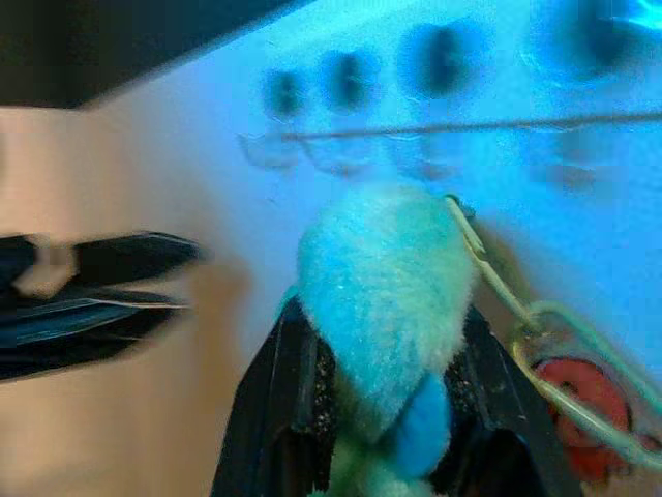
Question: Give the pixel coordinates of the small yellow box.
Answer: I don't see any small yellow box in this image.

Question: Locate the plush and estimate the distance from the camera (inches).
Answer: (388,299), 3 inches

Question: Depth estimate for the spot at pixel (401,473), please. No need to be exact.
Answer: 3 inches.

